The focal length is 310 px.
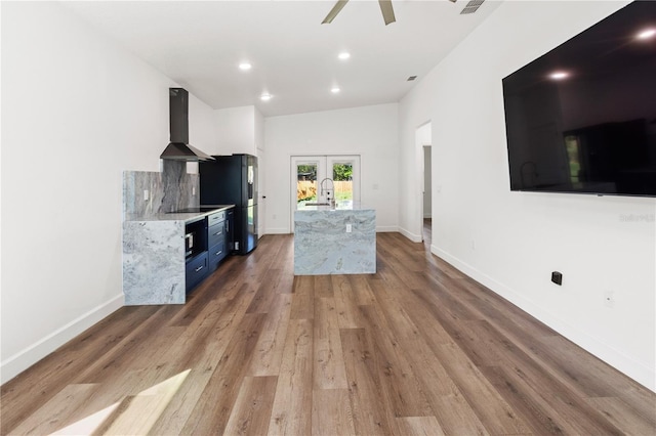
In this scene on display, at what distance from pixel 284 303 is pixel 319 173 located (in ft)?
16.6

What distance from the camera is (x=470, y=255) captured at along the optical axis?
4.05m

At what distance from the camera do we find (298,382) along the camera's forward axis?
194cm

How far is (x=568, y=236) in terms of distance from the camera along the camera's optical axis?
2.48 meters

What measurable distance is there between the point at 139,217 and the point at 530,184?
394 centimetres

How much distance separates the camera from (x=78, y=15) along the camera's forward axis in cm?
263

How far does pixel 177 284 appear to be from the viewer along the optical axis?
3262 millimetres

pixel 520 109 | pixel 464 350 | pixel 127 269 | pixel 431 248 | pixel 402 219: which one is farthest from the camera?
pixel 402 219

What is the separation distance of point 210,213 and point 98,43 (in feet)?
6.87

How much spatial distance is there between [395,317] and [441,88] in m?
3.69

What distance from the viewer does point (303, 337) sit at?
2531mm

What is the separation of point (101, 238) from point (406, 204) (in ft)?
18.7

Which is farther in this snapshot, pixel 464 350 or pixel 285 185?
pixel 285 185

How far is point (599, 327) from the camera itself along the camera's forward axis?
7.27ft

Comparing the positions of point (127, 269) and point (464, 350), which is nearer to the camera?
point (464, 350)

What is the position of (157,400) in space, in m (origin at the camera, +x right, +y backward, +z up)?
(-0.97, -1.78, -1.04)

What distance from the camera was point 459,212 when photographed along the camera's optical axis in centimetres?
439

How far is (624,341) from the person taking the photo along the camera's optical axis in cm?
203

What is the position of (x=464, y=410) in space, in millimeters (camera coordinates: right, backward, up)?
(734, -1671, -1036)

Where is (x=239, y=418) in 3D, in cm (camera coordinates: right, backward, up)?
(-47, -164, -105)

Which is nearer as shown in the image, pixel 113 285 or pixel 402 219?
pixel 113 285

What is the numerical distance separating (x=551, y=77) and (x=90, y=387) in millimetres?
3784

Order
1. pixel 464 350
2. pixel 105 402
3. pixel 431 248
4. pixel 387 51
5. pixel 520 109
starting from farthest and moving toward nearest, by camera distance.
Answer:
pixel 431 248 > pixel 387 51 > pixel 520 109 > pixel 464 350 > pixel 105 402
